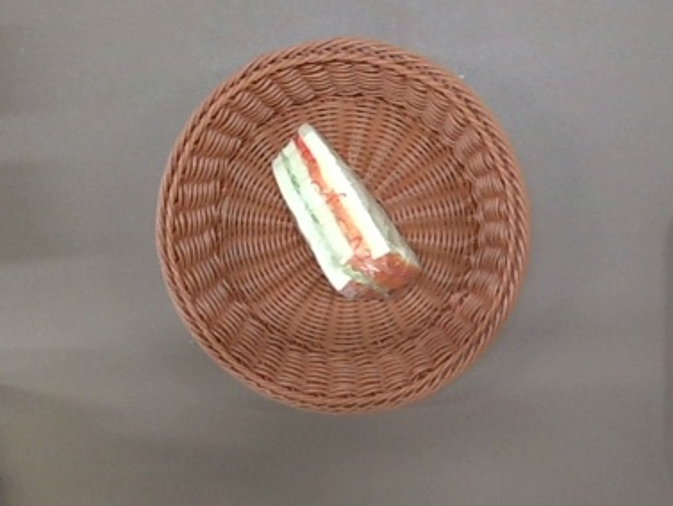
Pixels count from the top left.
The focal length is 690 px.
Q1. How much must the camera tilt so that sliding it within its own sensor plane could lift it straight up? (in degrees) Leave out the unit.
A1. 82

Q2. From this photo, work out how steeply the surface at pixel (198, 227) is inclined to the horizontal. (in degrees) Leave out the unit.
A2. 55

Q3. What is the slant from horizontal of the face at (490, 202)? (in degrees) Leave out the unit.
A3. 62

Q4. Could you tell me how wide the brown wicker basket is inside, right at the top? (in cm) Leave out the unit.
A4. 27.4

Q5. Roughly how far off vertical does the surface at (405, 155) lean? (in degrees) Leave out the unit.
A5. 88

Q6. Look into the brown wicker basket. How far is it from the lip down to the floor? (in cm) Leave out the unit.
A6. 4.6

